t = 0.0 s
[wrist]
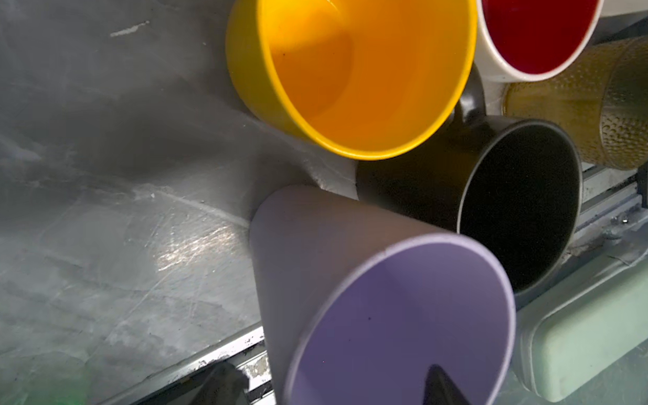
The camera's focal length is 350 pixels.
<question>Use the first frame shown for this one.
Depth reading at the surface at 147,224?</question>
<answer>~195 millimeters</answer>
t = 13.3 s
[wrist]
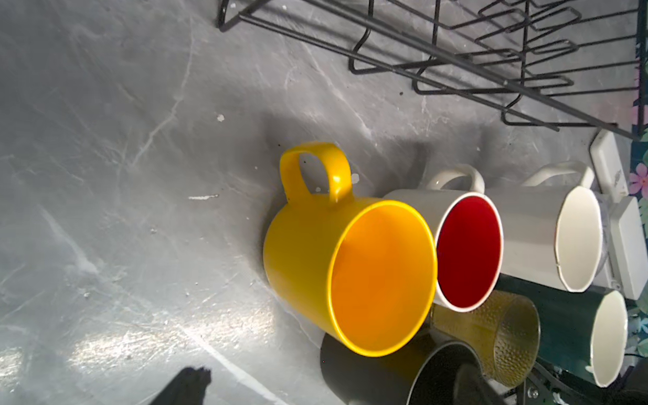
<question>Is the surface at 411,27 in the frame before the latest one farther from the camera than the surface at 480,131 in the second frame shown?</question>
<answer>no</answer>
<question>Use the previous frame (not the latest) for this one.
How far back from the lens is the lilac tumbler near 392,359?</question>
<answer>~164 millimeters</answer>
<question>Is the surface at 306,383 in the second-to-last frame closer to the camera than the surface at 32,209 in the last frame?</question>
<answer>yes</answer>
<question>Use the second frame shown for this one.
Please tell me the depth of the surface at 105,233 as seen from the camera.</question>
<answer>~211 millimeters</answer>
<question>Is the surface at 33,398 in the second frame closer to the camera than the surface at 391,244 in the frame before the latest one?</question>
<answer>no</answer>
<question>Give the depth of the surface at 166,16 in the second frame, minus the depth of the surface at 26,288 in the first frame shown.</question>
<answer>36 millimeters</answer>
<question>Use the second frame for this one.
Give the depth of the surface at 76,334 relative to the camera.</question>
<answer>~207 millimeters</answer>
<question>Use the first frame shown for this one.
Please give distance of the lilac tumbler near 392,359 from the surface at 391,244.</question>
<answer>~86 millimeters</answer>
